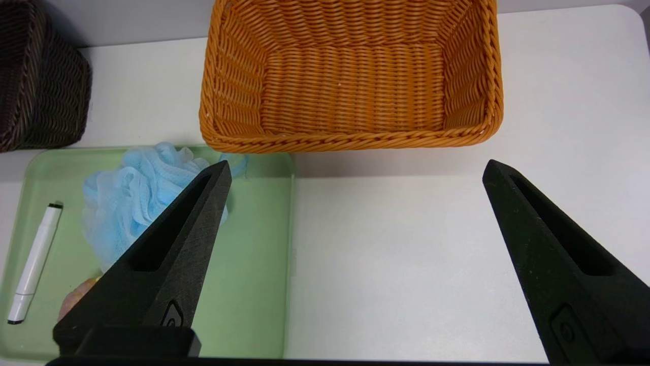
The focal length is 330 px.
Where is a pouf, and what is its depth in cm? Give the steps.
Position in the image: (137, 192)
Edges: (85, 236), (172, 145)
Size in pixels = sqrt((172 - 85)^2 + (236 - 145)^2) = 126 px
True size: about 12.4 cm
Distance from the camera = focal length * true size / size in pixels = 330 * 12.4 / 126 = 32.5 cm
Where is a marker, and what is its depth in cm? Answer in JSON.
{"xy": [33, 258], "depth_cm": 41.6}
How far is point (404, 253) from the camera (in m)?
0.37
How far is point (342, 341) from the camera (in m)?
0.36
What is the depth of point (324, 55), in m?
0.43
